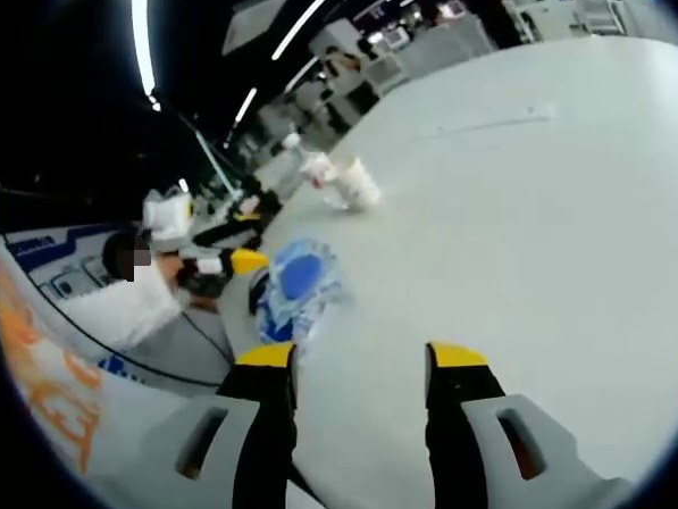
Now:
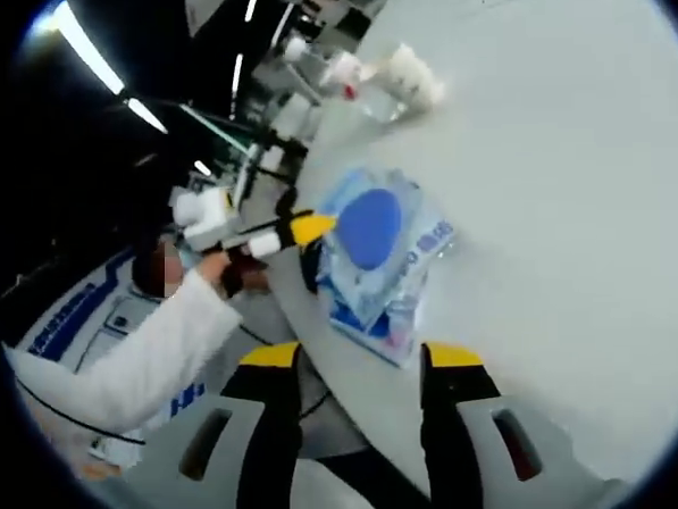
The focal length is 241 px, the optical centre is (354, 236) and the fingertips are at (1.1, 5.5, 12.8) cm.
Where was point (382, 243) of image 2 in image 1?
[304, 287]
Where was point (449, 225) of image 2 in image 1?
[339, 282]
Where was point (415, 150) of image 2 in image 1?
[345, 235]
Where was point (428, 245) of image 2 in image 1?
[324, 290]
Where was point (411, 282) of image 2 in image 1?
[310, 308]
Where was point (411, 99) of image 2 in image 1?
[354, 200]
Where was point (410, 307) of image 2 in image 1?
[308, 324]
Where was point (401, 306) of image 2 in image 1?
[302, 322]
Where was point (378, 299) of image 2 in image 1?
[288, 314]
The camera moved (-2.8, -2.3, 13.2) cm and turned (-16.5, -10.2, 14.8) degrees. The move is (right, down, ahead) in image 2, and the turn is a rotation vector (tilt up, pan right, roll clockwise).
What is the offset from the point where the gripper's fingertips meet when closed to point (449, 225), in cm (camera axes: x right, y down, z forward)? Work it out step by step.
In image 1: (339, 282)
Lens distortion: too large to triangulate
Depth by eye ~ 15.9 cm
Right of the camera ~ 6.6 cm
Down from the camera ~ -0.7 cm
From the fingertips = (right, down, depth) - fingertips = (6.6, -0.7, 15.9) - (1.1, 5.5, 12.8) = (5.5, -6.2, 3.1) cm
Would closing now pinch that exact spot? no
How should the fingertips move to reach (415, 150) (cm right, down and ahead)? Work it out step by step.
In image 1: (345, 235)
Lens distortion: too large to triangulate
Depth by eye ~ 25.1 cm
Right of the camera ~ 6.7 cm
Down from the camera ~ -9.5 cm
From the fingertips = (right, down, depth) - fingertips = (6.7, -9.5, 25.1) - (1.1, 5.5, 12.8) = (5.6, -15.0, 12.3) cm
Would closing now pinch that exact spot? no
